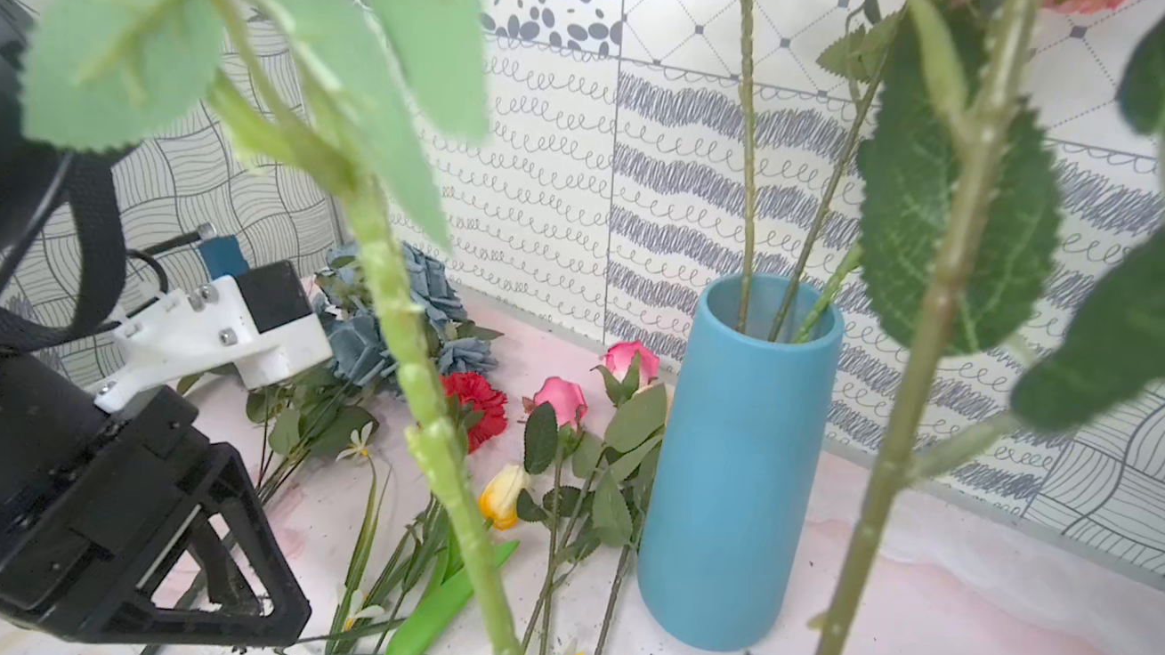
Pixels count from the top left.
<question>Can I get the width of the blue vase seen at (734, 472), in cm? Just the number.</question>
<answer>8.0</answer>
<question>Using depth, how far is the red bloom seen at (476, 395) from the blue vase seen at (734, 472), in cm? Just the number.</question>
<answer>25.1</answer>
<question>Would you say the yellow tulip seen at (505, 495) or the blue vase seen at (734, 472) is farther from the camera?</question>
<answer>yellow tulip</answer>
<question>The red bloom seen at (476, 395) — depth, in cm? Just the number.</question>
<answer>48.6</answer>
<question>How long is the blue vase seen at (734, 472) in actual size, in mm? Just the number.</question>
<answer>216</answer>
